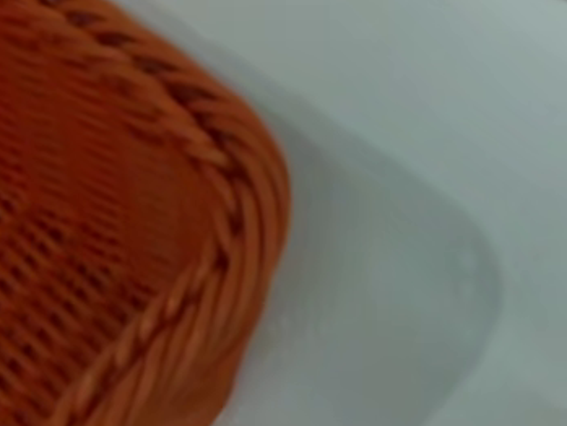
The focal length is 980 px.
Operator: So how far away from us is the spot at [476, 225] in this picture in centimeters? Digits only.
Robot: 27.6
Operator: If you measured straight from the spot at [488, 243] to the basket @ [28, 262] with a ruler, what would you get in centimeters? Digits only.
Robot: 13.8
Operator: The basket @ [28, 262] is how far from the camera in centimeters? Digits only.
Robot: 30.5
